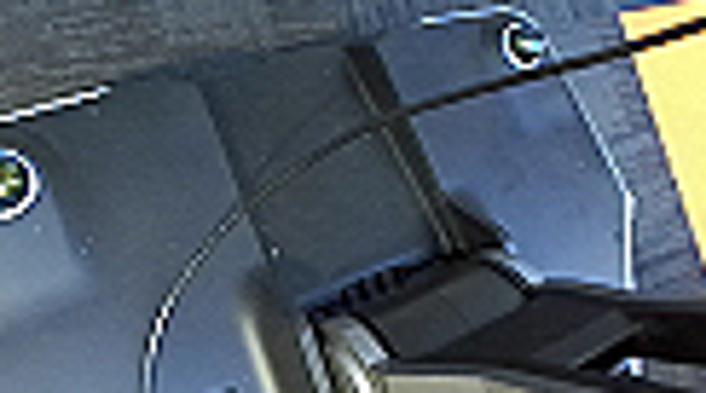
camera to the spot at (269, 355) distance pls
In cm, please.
about 39.6 centimetres
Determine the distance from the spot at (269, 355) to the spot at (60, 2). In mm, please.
about 558 millimetres
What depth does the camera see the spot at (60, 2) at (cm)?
about 64.9 centimetres
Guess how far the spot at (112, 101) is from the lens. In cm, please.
about 41.6 centimetres
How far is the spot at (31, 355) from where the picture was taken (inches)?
about 13.5 inches
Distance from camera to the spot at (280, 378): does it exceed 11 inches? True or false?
true
